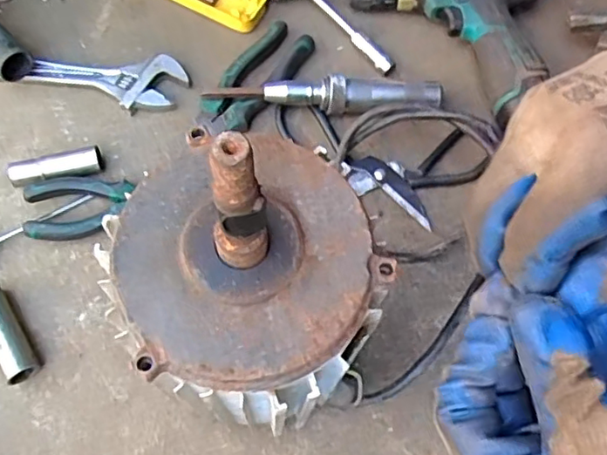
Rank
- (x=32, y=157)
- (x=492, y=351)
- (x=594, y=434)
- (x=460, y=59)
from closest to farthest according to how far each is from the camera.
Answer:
(x=594, y=434) → (x=492, y=351) → (x=32, y=157) → (x=460, y=59)

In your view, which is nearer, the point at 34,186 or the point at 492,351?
the point at 492,351

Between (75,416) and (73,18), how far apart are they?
1.267 feet

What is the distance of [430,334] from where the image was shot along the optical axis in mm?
502

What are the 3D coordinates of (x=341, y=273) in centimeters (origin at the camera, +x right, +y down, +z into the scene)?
(1.8, 2.2, 29.1)

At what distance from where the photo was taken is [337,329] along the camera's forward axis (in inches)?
10.99

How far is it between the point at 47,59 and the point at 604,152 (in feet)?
1.667

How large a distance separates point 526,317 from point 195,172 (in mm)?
176

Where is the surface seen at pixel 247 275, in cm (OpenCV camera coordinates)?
(-2.7, 2.3, 28.4)

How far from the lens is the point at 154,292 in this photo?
0.919ft

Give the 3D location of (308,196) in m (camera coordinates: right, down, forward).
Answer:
(0.002, -0.016, 0.308)

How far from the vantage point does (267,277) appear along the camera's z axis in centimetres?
28.4

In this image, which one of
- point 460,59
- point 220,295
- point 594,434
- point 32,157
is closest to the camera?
point 594,434

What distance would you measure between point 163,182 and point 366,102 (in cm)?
30.5

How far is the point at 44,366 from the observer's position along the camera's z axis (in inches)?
17.97

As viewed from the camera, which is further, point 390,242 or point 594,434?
point 390,242

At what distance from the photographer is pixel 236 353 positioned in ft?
0.888

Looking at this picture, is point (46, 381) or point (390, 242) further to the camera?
point (390, 242)

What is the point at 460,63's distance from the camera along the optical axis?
608mm

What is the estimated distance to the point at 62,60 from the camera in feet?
1.851

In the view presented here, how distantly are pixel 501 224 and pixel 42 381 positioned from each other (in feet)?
1.215

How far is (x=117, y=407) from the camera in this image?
1.480 ft

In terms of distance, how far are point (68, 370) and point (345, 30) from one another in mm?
421
